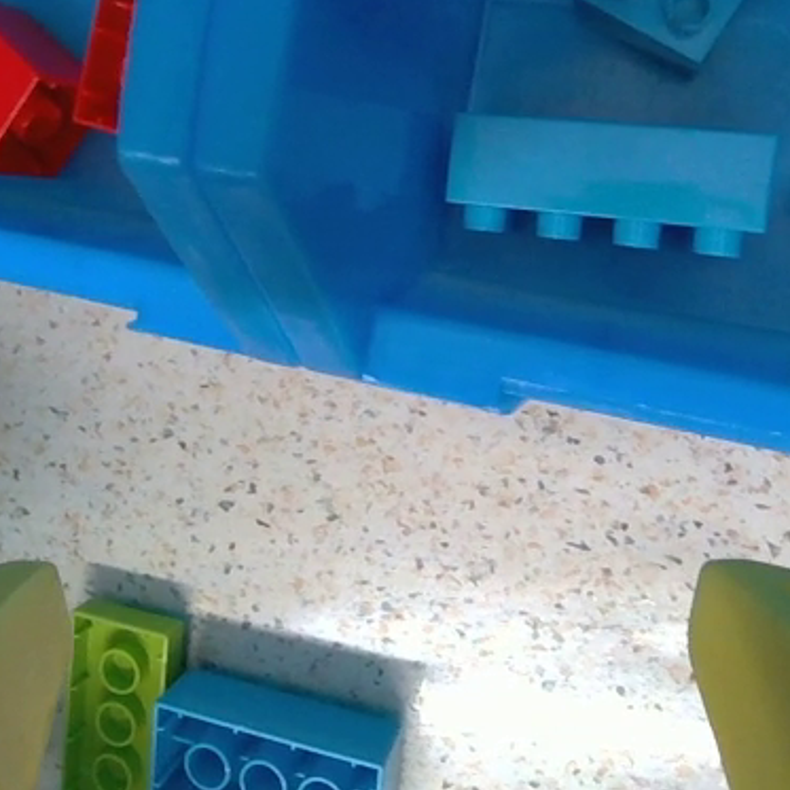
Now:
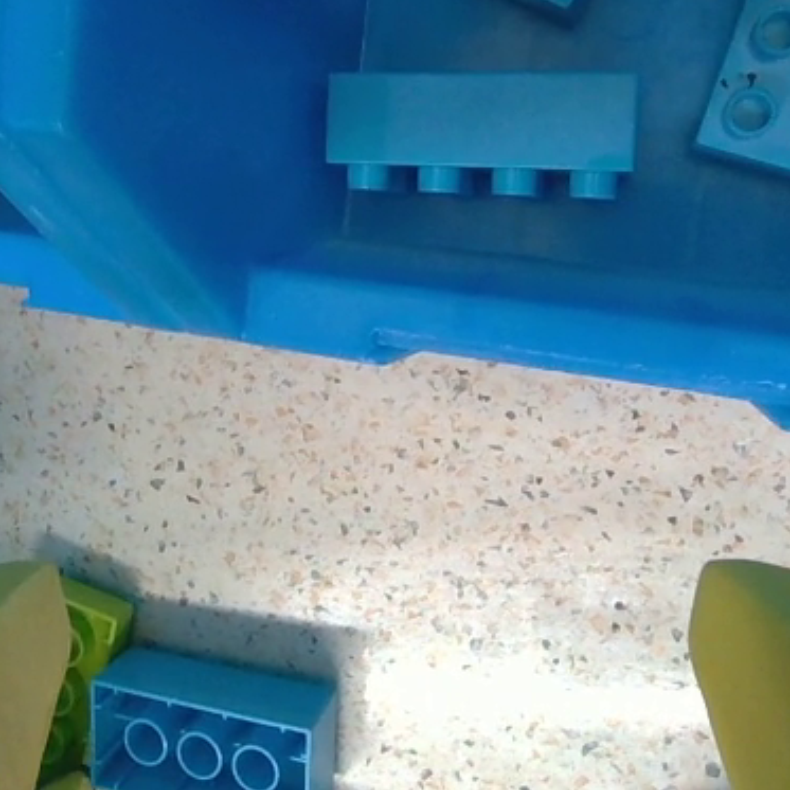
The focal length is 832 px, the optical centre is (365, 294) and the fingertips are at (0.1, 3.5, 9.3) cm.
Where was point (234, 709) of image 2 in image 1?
[298, 738]
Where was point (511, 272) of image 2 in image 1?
[633, 326]
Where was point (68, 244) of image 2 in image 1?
[214, 280]
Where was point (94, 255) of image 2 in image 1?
[235, 291]
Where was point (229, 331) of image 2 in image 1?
[350, 371]
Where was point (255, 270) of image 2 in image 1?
[380, 310]
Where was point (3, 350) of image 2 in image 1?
[72, 360]
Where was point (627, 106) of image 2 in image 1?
[763, 168]
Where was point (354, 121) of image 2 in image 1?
[480, 163]
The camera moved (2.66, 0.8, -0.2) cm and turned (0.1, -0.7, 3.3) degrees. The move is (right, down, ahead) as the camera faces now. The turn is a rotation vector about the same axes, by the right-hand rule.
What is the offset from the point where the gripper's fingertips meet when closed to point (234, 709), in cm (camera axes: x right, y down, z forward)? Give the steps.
Same point in image 1: (298, 738)
Lens distortion: small
Without the rotation = (298, 738) rotated by (-0.1, 0.7, -3.3) degrees = (334, 742)
Parallax in x = 334 − 234 = 100 px
Pixels from centre = 334 − 365 = -31 px
Depth = (focal length × move right − pixels from centre × move ahead) ÷ parallax = (832 × 2.66 − (-31) × (-0.2)) ÷ 100 = (2213.12 − 6.2) ÷ 100 = 2206.92 ÷ 100 = 22.1 cm
Right of the camera = (x − centre x) × depth ÷ focal length = (234 − 365) × 22.1 ÷ 832 = -3.5 cm
Down from the camera = (y − centre y) × depth ÷ focal length = (709 − 294) × 22.1 ÷ 832 = 11.0 cm
From the fingertips = (right, down, depth) − fingertips = (-3.5, 11.0, 22.1) − (0.1, 3.5, 9.3) = (-3.6, 7.5, 12.8) cm
Between the fingers? no
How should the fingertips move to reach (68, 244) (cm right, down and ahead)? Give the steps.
Same point in image 1: (214, 280)
Lens distortion: small
Without the rotation = (214, 280) rotated by (-0.1, 0.7, -3.3) degrees = (224, 290)
Parallax in x = 224 − 68 = 156 px
Pixels from centre = 224 − 365 = -141 px
Depth = (focal length × move right − pixels from centre × move ahead) ÷ parallax = (832 × 2.66 − (-141) × (-0.2)) ÷ 156 = (2213.12 − 28.2) ÷ 156 = 2184.92 ÷ 156 = 14.0 cm
Right of the camera = (x − centre x) × depth ÷ focal length = (68 − 365) × 14.0 ÷ 832 = -5.0 cm
Down from the camera = (y − centre y) × depth ÷ focal length = (244 − 294) × 14.0 ÷ 832 = -0.8 cm
From the fingertips = (right, down, depth) − fingertips = (-5.0, -0.8, 14.0) − (0.1, 3.5, 9.3) = (-5.1, -4.3, 4.7) cm
Between the fingers? no
